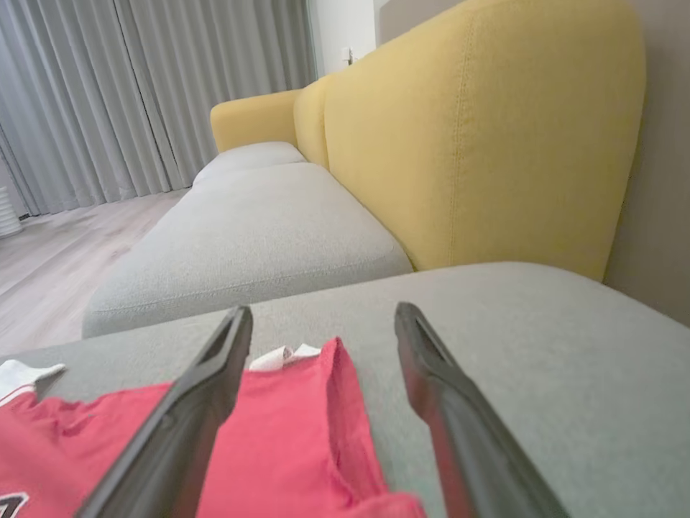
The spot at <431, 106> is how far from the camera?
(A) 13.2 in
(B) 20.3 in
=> B
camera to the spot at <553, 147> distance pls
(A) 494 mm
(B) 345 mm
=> A
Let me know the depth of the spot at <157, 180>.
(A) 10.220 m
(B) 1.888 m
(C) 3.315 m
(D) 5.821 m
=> C
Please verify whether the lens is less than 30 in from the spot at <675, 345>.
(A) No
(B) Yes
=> B
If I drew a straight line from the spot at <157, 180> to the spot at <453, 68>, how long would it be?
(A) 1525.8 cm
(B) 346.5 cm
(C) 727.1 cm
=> B
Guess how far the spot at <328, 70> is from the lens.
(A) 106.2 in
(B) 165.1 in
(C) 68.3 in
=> A
